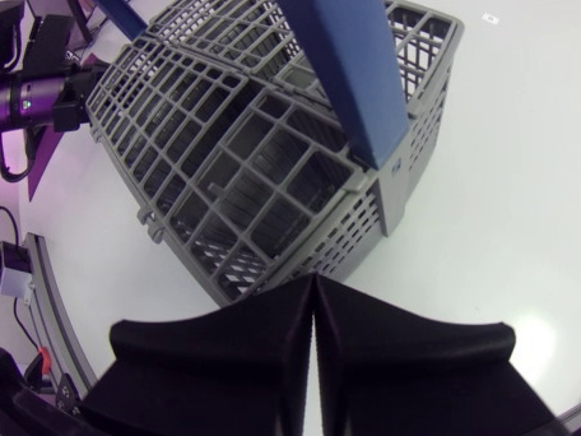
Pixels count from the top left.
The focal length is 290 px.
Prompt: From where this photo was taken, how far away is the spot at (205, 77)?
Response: 13.8 cm

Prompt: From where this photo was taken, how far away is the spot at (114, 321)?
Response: 26.6 cm

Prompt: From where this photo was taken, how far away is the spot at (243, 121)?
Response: 12.3 cm

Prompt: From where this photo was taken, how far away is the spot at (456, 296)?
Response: 16.3 cm

